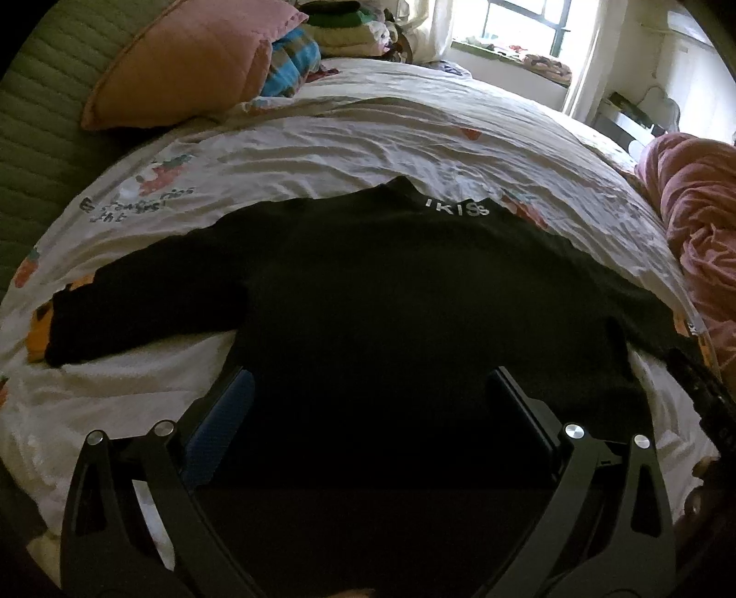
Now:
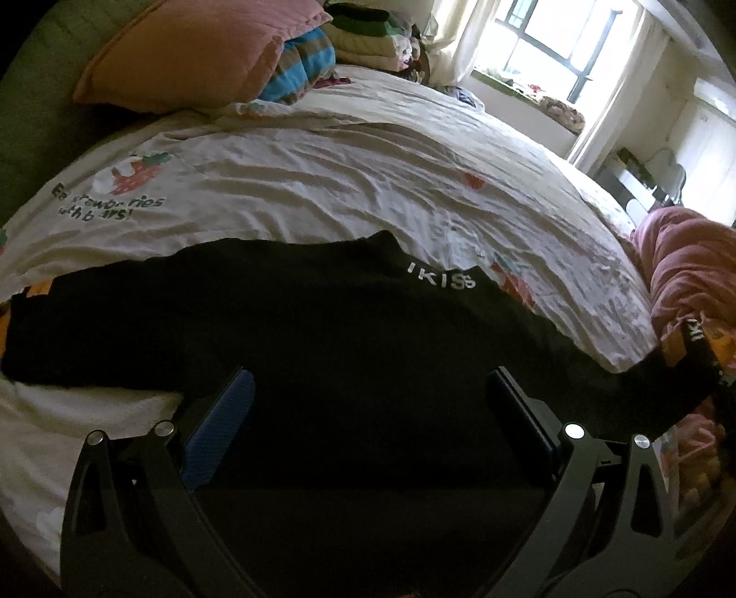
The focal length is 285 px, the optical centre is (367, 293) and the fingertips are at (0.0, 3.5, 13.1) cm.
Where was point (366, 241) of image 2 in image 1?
[386, 186]
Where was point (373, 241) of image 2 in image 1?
[391, 185]
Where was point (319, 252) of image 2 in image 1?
[346, 200]
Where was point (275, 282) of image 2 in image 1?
[312, 226]
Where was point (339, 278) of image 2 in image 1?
[367, 217]
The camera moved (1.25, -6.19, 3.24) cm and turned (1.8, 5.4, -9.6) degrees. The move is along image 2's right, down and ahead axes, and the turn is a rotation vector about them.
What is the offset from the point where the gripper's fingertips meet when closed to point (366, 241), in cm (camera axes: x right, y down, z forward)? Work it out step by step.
Match in image 1: (386, 186)
Lens distortion: too large to triangulate
Depth by eye ≈ 30.4 cm
Right of the camera = (x − centre x) × depth ÷ focal length = (366 − 367) × 30.4 ÷ 285 = -0.1 cm
Down from the camera = (y − centre y) × depth ÷ focal length = (241 − 293) × 30.4 ÷ 285 = -5.5 cm
Offset = (right, down, depth) − fingertips = (-0.1, -5.5, 30.4) − (0.0, 3.5, 13.1) = (-0.1, -9.0, 17.3) cm
Is that point where the fingertips would close? no
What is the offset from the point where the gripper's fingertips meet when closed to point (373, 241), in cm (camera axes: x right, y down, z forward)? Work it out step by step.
Match in image 1: (391, 185)
Lens distortion: too large to triangulate
Depth by eye ≈ 30.7 cm
Right of the camera = (x − centre x) × depth ÷ focal length = (373 − 367) × 30.7 ÷ 285 = 0.6 cm
Down from the camera = (y − centre y) × depth ÷ focal length = (241 − 293) × 30.7 ÷ 285 = -5.6 cm
Offset = (right, down, depth) − fingertips = (0.6, -5.6, 30.7) − (0.0, 3.5, 13.1) = (0.6, -9.1, 17.6) cm
Is that point where the fingertips would close? no
